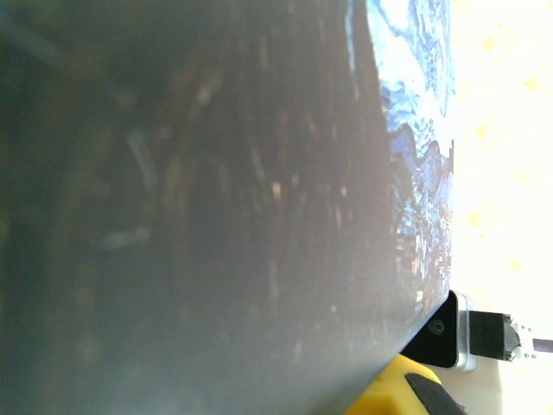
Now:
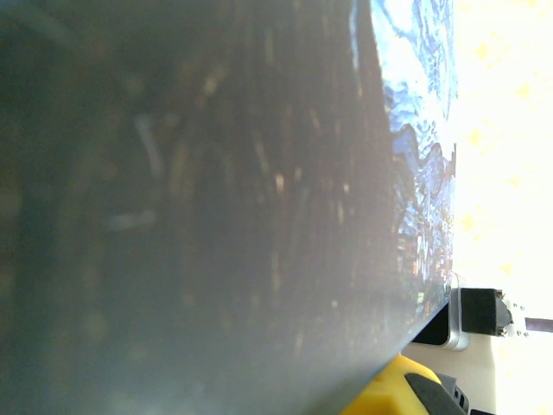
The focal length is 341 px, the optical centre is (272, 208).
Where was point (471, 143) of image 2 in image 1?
[469, 140]
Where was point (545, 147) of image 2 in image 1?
[544, 143]
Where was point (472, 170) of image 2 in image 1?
[470, 167]
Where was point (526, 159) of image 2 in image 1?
[525, 155]
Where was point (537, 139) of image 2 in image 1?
[535, 135]
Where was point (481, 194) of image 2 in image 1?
[480, 191]
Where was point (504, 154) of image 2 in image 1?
[502, 150]
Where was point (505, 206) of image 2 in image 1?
[504, 202]
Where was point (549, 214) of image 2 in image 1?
[548, 211]
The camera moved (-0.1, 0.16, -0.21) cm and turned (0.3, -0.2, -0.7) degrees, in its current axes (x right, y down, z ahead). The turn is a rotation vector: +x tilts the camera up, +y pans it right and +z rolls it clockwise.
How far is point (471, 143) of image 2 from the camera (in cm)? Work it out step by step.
Same point in image 1: (469, 140)
Lens distortion: small
Without the rotation = (469, 140) rotated by (-0.3, 0.2, 0.7) degrees = (471, 144)
Disparity in y = 144 - 143 = 1 px, too small to triangulate
Estimated depth ≈ 55.9 cm
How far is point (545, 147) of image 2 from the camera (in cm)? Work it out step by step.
Same point in image 1: (544, 143)
Lens distortion: small
Without the rotation = (544, 143) rotated by (-0.3, 0.2, 0.7) degrees = (546, 148)
Disparity in x = 546 - 545 = 1 px, too small to triangulate
Estimated depth ≈ 51.4 cm
